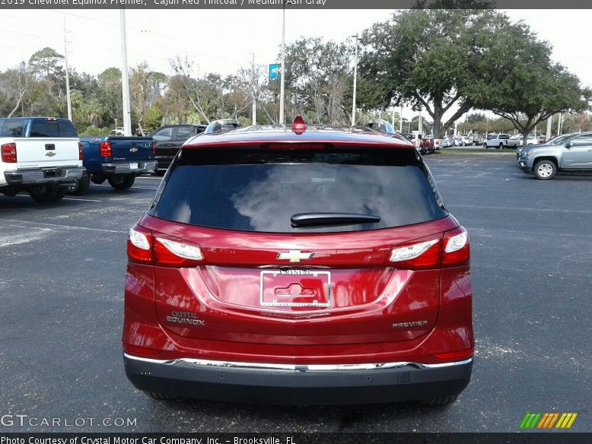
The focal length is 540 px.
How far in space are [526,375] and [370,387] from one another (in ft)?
5.75

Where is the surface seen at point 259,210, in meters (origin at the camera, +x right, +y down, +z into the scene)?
(-0.19, -0.06, 2.70)

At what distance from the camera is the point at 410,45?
148ft

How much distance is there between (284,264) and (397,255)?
552 millimetres

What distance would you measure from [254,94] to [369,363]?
47.3 metres

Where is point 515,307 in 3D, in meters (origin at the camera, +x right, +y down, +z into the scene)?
(2.15, 0.84, 5.28)

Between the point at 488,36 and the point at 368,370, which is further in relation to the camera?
the point at 488,36

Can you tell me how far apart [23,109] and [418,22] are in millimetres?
41694

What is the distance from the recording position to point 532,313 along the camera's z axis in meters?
5.11

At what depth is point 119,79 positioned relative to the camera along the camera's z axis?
76.8 metres

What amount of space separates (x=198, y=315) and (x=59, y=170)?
10.7m

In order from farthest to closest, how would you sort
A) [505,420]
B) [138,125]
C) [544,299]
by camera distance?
1. [138,125]
2. [544,299]
3. [505,420]

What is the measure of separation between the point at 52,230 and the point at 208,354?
767 centimetres

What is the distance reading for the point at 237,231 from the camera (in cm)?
264

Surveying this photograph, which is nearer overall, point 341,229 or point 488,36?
point 341,229

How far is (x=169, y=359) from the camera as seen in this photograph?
2.70 m

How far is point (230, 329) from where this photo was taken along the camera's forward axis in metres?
2.61

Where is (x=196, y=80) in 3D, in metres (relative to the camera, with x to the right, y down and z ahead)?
(-8.79, -12.56, 47.55)

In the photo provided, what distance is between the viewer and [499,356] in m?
4.11

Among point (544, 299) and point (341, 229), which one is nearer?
point (341, 229)

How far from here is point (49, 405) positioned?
3.33 metres

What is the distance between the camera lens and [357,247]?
2570 millimetres

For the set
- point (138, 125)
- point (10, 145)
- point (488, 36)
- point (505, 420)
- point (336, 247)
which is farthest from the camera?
point (138, 125)
